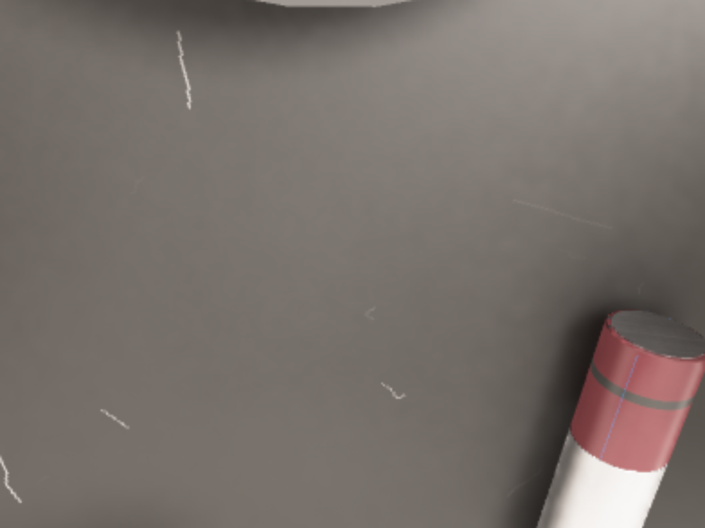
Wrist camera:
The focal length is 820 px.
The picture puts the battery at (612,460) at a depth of 4.6 inches.
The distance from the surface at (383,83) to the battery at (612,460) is 2.4 inches.
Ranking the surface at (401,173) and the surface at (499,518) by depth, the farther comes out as the surface at (499,518).
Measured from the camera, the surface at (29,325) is 4.8 inches away.
